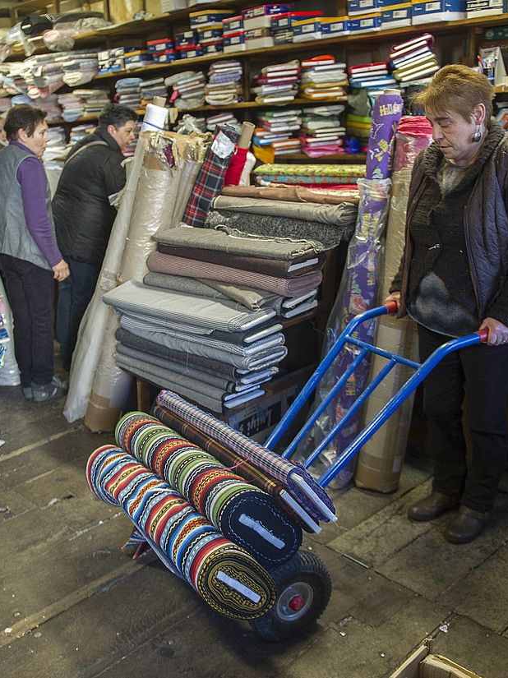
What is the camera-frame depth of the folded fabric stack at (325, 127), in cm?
508.2
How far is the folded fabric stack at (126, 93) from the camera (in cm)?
640.6
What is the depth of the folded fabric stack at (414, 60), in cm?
439.8
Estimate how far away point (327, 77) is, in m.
4.89
